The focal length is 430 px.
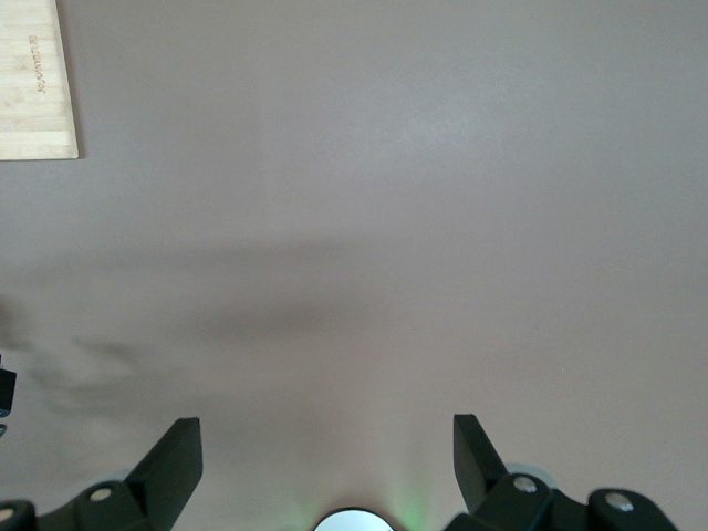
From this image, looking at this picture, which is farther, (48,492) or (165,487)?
(48,492)

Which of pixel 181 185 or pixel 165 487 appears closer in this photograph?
pixel 165 487

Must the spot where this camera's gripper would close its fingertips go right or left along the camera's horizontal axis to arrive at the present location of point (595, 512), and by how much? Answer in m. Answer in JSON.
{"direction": "right", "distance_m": 0.064}

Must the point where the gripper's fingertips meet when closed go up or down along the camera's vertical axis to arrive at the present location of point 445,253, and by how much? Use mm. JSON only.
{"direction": "up", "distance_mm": 79}

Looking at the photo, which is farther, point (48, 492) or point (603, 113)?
point (48, 492)

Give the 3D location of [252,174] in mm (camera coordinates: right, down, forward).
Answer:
(-145, -130, 597)

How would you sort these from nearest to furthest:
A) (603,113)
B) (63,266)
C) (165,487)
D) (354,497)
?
(165,487), (603,113), (63,266), (354,497)

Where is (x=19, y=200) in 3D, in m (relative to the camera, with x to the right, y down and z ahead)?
(-0.485, -0.096, 0.610)

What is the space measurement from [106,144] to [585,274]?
0.70 m

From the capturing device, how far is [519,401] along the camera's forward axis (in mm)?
657

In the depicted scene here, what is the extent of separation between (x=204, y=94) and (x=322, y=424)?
0.51 m

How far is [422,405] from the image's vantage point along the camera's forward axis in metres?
0.66

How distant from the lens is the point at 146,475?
4.50 inches

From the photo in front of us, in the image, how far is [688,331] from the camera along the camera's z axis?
2.066 ft

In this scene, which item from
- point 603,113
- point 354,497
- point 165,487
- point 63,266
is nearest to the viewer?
point 165,487

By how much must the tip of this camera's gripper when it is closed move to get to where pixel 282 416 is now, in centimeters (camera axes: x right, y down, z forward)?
(-10.5, 17.4, 50.6)

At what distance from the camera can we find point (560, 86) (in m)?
0.57

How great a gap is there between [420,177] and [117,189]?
429 mm

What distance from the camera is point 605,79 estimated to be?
0.56 meters

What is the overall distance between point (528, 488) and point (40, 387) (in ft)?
2.60

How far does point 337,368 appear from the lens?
0.65 m

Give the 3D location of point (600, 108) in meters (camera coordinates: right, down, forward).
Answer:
(0.327, -0.213, 0.571)

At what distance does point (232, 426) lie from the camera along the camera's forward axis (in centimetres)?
67.5

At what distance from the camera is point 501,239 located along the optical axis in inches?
23.95

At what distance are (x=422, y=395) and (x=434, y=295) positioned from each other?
159mm

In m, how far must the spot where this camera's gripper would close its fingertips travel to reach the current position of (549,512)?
0.09

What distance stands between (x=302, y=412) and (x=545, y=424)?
14.98 inches
